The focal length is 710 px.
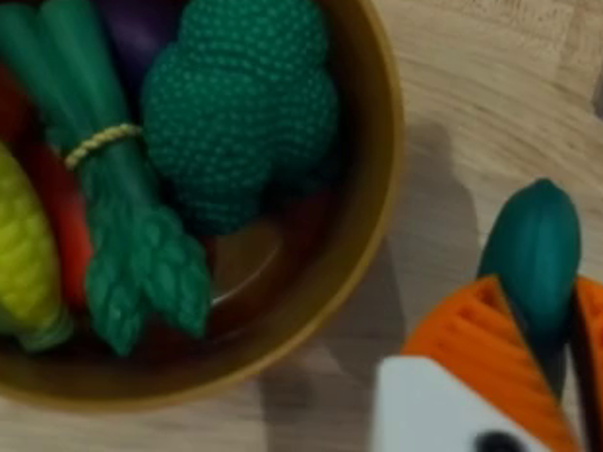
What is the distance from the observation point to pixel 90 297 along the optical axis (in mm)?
187

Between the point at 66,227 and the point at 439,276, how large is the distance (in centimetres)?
14.7

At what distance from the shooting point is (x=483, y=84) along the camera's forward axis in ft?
0.946

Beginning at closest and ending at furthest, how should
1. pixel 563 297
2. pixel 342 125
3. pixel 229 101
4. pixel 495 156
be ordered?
pixel 563 297
pixel 229 101
pixel 342 125
pixel 495 156

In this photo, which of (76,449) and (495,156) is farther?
(495,156)

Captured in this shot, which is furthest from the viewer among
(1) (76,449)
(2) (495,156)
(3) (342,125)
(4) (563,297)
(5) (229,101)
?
(2) (495,156)

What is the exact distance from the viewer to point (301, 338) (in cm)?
17.6

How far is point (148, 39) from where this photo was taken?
0.206m

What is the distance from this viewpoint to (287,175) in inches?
8.22

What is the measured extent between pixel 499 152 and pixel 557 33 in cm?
5.6

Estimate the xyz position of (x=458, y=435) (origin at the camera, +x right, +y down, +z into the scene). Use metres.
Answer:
(0.026, 0.035, 0.113)

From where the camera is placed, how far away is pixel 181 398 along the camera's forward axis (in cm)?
17.5

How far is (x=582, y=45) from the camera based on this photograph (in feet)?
0.964

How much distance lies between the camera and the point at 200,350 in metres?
0.212

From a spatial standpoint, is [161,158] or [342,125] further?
[342,125]

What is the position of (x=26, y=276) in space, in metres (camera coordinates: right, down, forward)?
(-0.068, 0.013, 0.183)

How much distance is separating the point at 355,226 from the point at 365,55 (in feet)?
0.159

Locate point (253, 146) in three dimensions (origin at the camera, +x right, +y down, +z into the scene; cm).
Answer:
(-1.2, -2.1, 19.0)

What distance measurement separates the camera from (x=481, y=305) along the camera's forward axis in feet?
0.512

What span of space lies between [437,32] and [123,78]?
0.137 metres

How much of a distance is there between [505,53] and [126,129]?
168 mm

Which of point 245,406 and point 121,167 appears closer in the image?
point 121,167

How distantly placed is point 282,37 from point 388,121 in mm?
36
